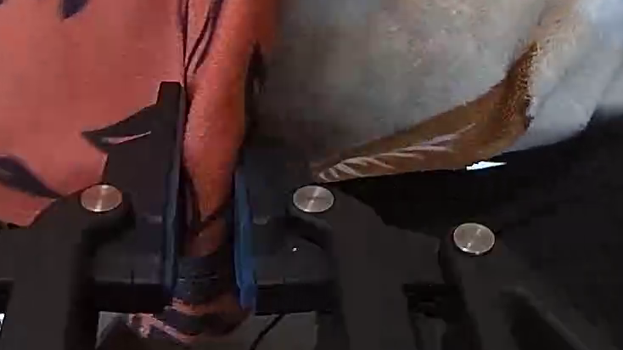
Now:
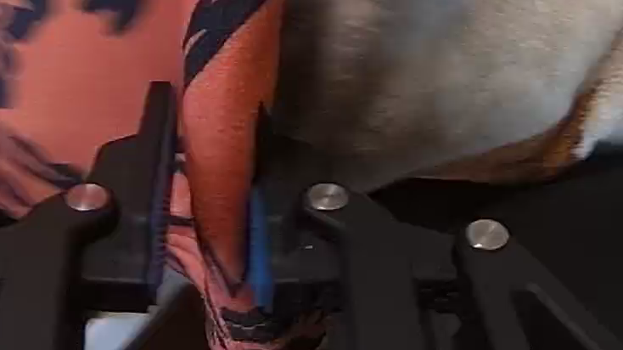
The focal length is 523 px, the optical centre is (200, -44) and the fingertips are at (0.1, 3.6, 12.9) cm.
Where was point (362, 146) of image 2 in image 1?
[304, 115]
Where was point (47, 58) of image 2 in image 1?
out of view
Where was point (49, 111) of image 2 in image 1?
out of view
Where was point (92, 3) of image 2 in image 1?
out of view
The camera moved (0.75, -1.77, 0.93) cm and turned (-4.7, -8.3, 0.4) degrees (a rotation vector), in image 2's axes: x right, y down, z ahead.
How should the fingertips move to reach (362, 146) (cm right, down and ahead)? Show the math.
In image 1: (304, 115)
Lens distortion: too large to triangulate
Depth by eye: about 13.5 cm
Right of the camera: about 4.5 cm
Down from the camera: about 5.3 cm
From the fingertips = (right, down, depth) - fingertips = (4.5, 5.3, 13.5) - (0.1, 3.6, 12.9) = (4.4, 1.7, 0.6) cm
Between the fingers? maybe
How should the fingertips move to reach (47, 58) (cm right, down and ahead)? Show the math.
In image 1: out of view, so can't triangulate
Depth by eye: about 16.1 cm
Right of the camera: about -4.9 cm
Down from the camera: about 3.3 cm
From the fingertips = (right, down, depth) - fingertips = (-4.9, 3.3, 16.1) - (0.1, 3.6, 12.9) = (-5.0, -0.3, 3.2) cm
Between the fingers? no
